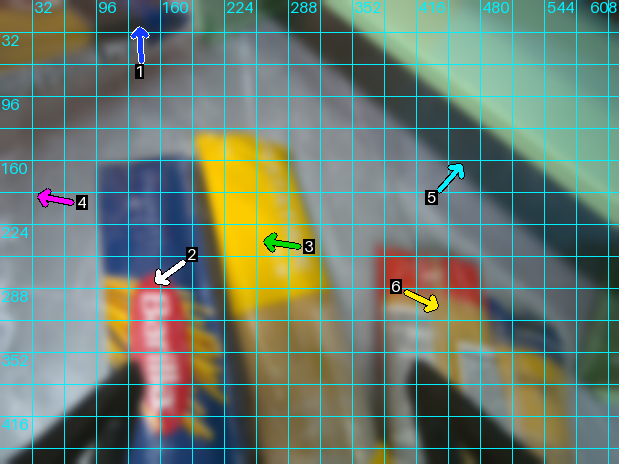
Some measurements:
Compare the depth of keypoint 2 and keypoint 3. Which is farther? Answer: Of keypoint 2 and keypoint 3, the camera is farther from keypoint 3.
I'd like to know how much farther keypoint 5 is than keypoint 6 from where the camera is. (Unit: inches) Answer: The depth offset of keypoint 5 relative to keypoint 6 is 4.4 inches.
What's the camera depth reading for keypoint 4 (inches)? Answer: Keypoint 4 appears at a camera distance of 7.5 inches.
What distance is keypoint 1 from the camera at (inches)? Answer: The range from the camera to keypoint 1 is 8.1 inches.
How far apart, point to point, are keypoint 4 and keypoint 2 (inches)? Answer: The distance separating keypoint 4 and keypoint 2 is roughly 5.6 inches.
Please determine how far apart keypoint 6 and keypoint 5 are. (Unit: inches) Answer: The Euclidean distance from keypoint 6 to keypoint 5 measures 7.3 inches.
